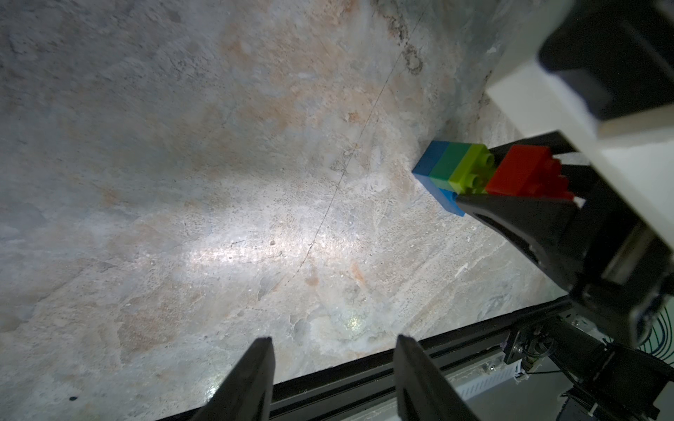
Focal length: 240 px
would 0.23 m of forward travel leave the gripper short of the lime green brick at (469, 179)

Nope

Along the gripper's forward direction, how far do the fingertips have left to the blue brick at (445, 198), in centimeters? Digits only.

12.1

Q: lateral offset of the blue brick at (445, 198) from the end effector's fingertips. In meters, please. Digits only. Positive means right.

0.095

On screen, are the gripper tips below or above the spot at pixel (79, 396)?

Above

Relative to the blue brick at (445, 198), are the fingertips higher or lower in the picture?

Lower

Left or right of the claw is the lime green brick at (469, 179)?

right

